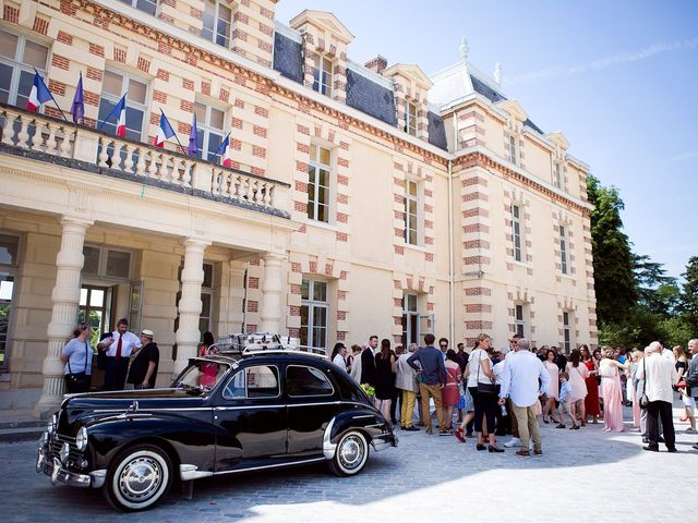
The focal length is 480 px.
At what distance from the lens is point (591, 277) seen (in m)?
23.4

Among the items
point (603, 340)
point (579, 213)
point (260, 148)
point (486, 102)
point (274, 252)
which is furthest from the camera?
point (603, 340)

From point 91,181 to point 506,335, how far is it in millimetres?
14459

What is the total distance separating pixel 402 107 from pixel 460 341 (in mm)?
8486

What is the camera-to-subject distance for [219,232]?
970 centimetres

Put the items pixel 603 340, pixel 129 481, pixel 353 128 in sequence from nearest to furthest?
pixel 129 481
pixel 353 128
pixel 603 340

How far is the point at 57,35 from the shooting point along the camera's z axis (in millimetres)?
9703

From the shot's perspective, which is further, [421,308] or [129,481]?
[421,308]

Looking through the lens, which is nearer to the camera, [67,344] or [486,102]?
[67,344]

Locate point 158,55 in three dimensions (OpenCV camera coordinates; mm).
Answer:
(-4326, -4698, 11023)

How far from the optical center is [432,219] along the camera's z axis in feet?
56.7

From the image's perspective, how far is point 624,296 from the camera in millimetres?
26812

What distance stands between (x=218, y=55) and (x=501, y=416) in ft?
34.3

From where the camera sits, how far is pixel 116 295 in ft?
34.9

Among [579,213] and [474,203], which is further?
[579,213]

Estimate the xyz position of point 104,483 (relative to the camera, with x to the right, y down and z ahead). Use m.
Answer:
(-2.23, 2.02, 4.42)

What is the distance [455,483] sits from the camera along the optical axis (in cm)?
578

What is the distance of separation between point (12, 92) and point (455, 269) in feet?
45.3

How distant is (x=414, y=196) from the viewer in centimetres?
1734

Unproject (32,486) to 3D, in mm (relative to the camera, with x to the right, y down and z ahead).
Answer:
(-3379, 2402, 5172)

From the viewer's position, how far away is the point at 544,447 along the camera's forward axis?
8.28 metres

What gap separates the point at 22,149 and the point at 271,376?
219 inches

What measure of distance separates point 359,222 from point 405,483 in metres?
9.98
